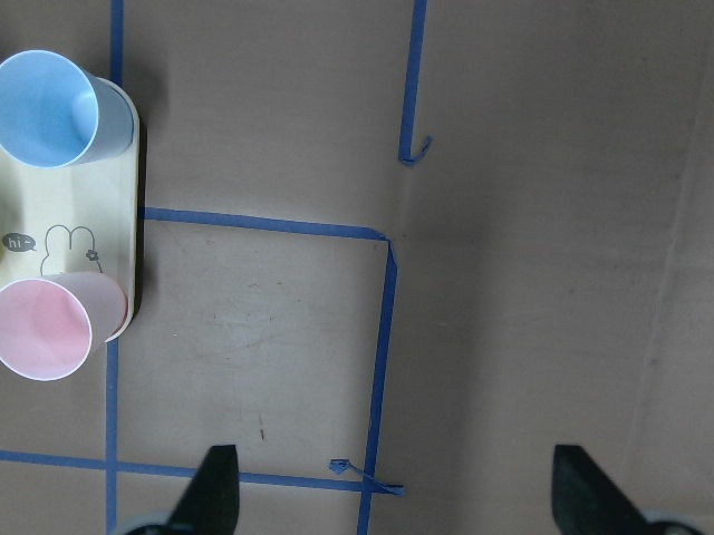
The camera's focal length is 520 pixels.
pink cup pixel	(50,328)
Euclidean the blue cup located at (50,106)–point (174,23)	12 centimeters
point-to-point distance point (385,41)–point (116,233)	28 centimeters
viewer distance to point (602,332)	46 centimeters
